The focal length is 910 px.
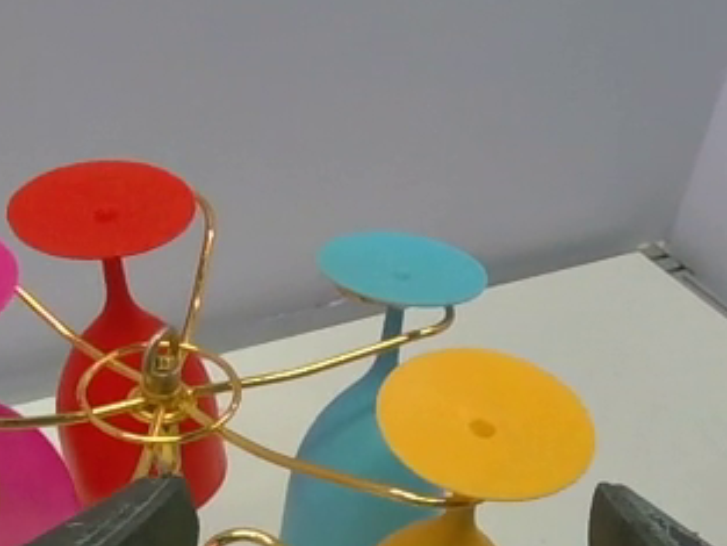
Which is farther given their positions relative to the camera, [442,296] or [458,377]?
[442,296]

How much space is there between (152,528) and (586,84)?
89.7 centimetres

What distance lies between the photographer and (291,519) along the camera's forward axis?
44.1 cm

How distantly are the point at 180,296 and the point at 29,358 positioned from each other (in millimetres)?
143

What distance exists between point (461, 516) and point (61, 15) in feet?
1.665

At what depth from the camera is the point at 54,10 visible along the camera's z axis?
0.672 meters

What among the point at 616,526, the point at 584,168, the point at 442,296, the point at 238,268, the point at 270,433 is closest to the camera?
the point at 616,526

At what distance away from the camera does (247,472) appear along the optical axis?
730 millimetres

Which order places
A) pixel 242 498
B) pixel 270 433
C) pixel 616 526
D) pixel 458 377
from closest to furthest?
pixel 616 526 < pixel 458 377 < pixel 242 498 < pixel 270 433

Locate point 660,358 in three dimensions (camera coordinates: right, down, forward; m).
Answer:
(0.307, 0.088, 0.918)

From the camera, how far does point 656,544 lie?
104 millimetres

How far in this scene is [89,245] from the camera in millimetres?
370

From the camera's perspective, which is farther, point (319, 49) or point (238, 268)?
point (238, 268)

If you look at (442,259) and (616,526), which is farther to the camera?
(442,259)

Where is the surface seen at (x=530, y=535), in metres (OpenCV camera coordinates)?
(0.133, 0.209, 0.700)

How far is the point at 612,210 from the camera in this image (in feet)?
3.556

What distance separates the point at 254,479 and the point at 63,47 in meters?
0.350

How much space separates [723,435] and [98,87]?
24.30 inches

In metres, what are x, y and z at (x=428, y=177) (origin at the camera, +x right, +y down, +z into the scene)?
(0.066, -0.093, 0.924)

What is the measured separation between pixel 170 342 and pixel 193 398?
0.023m

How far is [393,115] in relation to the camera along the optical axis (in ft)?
2.827

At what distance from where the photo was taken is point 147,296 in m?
0.844

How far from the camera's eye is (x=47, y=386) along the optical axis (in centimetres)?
81.9
